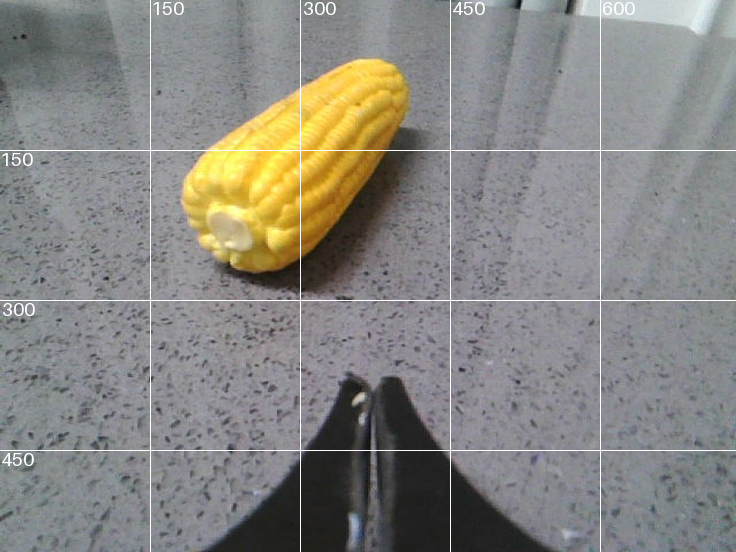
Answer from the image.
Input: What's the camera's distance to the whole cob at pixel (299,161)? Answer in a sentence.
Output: In camera coordinates, the whole cob at pixel (299,161) has a depth of 19.5 cm.
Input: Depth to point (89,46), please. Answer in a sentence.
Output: The depth of point (89,46) is 39.9 cm.
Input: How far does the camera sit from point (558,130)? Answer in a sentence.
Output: From where the picture was taken, point (558,130) is about 34.6 cm away.
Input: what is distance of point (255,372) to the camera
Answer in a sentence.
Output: The distance between the lens and point (255,372) is 17.4 cm.
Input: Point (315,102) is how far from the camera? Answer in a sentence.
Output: In camera coordinates, point (315,102) has a depth of 22.7 cm.
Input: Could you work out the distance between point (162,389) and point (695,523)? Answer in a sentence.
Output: Point (162,389) and point (695,523) sit about 14.9 cm from each other.
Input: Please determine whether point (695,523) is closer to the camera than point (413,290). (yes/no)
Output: Yes
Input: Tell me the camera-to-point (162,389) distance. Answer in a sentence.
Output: The camera is separated from point (162,389) by 16.6 cm.
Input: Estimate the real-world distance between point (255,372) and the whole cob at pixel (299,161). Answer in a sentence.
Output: The straight-line distance between point (255,372) and the whole cob at pixel (299,161) is 7.3 cm.
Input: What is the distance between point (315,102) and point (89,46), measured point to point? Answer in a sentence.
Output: The distance from point (315,102) to point (89,46) is 26.1 cm.
